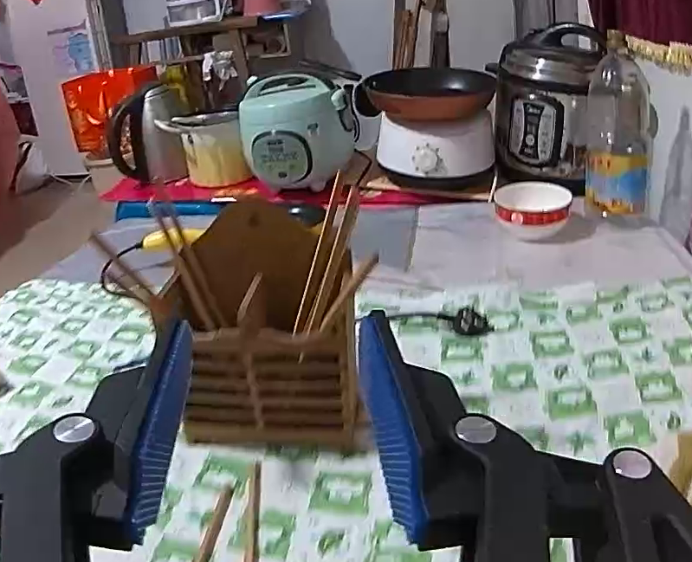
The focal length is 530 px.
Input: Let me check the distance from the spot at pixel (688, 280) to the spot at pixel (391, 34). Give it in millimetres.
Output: about 2090 millimetres
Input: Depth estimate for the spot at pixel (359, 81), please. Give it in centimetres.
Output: about 103.5 centimetres
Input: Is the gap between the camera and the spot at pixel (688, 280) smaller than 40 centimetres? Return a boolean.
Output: false
